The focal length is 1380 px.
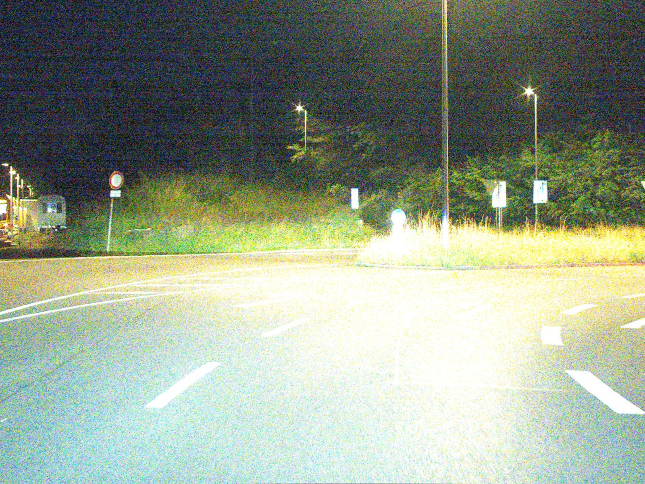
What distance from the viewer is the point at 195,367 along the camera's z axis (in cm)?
1334

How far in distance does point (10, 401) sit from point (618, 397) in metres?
5.15

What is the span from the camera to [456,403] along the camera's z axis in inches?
450

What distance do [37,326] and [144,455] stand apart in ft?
28.9

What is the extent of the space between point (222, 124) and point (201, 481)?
52458 millimetres

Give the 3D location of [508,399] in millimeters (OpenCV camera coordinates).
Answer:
(1583, 1332, 11719)

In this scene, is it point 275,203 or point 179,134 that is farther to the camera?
point 179,134

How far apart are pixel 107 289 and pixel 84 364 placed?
1143 cm

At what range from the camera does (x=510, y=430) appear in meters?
9.90

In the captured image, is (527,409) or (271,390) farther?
(271,390)

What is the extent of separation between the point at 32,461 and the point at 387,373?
18.1ft

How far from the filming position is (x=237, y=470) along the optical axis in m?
8.18

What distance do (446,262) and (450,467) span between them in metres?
29.0

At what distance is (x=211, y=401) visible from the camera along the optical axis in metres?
11.1

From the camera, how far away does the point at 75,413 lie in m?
10.2

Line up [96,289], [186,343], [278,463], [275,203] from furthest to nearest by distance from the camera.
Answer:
1. [275,203]
2. [96,289]
3. [186,343]
4. [278,463]

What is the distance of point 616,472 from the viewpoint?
833 cm

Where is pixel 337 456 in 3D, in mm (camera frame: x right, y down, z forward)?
(94, 1345, 8737)

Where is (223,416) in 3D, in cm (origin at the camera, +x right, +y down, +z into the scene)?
(-73, 128, 1024)

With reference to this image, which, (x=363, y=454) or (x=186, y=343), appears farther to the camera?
(x=186, y=343)

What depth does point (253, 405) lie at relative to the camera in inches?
425

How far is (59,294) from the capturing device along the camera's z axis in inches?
892

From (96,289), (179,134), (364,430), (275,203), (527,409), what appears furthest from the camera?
(179,134)
